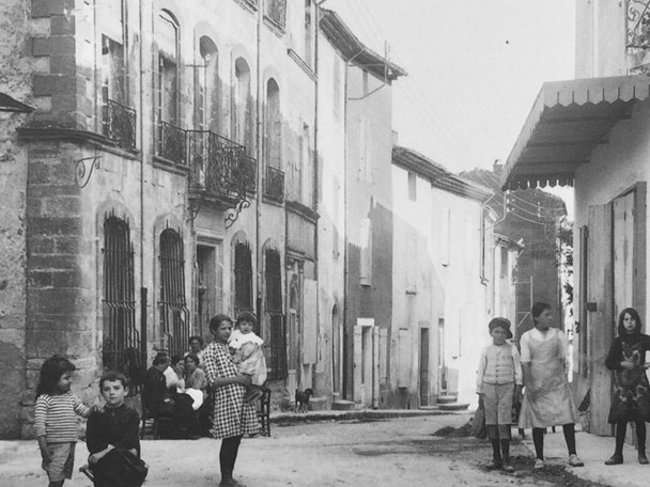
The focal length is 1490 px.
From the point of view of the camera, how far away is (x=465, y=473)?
13459mm

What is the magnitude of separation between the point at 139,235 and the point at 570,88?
834 cm

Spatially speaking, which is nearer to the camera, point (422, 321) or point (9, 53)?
point (9, 53)

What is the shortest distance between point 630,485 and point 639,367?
166 centimetres

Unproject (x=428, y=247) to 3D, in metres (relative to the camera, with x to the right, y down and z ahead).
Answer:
(3.07, 0.11, 44.24)

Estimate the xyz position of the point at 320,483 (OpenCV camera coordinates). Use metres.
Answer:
(-0.04, 1.95, 12.18)

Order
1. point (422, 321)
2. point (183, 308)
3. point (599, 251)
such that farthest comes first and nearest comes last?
point (422, 321) → point (183, 308) → point (599, 251)

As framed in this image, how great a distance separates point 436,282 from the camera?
4556cm

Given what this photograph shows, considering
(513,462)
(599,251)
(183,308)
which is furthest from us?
(183,308)

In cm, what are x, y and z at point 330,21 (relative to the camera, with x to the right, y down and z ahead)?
(14, -500, 3363)

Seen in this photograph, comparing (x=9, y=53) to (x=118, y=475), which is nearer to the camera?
(x=118, y=475)

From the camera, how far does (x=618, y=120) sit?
16818mm

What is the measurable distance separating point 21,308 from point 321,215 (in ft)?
48.5

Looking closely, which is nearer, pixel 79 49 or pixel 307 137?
pixel 79 49

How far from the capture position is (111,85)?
20301 mm

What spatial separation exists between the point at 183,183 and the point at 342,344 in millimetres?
13601

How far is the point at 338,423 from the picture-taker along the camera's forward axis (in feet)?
84.6

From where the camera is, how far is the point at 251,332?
12060mm

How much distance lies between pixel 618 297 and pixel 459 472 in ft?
14.7

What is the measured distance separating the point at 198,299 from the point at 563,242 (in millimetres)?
32414

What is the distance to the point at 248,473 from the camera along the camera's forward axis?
12846 mm

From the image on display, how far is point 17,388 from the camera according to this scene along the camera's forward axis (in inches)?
737

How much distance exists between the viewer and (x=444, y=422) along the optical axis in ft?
84.6
